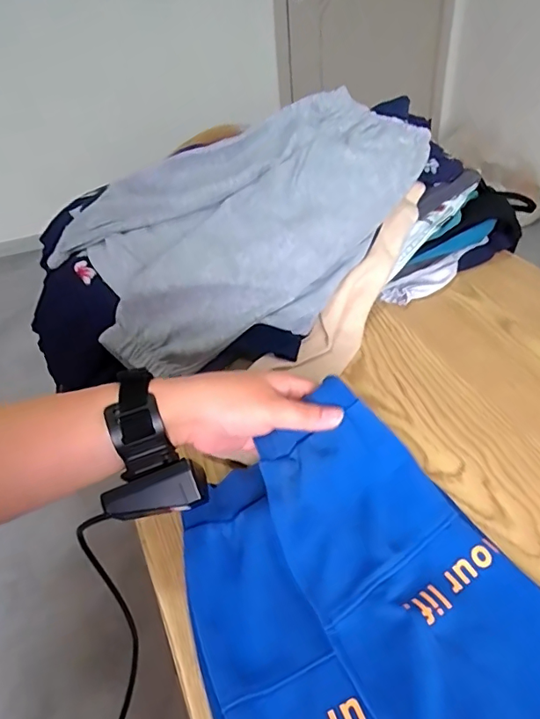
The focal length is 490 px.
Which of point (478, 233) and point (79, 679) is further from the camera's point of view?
point (79, 679)

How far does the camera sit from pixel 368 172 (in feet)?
2.032

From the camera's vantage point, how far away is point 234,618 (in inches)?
13.48

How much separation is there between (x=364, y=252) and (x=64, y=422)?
15.93 inches

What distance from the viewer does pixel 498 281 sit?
66.1 cm

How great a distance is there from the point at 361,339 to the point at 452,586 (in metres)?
0.303

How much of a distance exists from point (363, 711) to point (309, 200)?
0.509m

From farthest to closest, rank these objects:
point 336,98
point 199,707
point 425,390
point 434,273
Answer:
point 336,98 > point 434,273 > point 425,390 > point 199,707

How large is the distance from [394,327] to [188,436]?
342 mm

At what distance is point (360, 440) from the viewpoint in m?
0.373

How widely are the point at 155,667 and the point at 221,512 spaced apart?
911 mm

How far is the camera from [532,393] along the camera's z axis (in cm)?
50.0

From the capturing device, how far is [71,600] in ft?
3.673

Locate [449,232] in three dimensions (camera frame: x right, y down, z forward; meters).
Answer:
(0.241, -0.170, 0.657)

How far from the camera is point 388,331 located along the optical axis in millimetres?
601

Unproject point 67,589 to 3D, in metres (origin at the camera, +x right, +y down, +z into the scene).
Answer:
(-0.471, 0.535, 1.139)

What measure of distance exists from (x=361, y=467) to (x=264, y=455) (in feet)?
0.248

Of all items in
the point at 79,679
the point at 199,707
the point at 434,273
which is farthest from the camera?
the point at 79,679

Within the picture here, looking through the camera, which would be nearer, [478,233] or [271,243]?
[271,243]

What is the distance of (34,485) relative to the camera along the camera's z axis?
0.341 m

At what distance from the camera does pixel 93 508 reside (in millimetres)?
1242

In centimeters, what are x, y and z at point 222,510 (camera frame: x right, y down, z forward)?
(-3.8, 12.1, 39.2)

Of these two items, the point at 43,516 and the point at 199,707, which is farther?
the point at 43,516
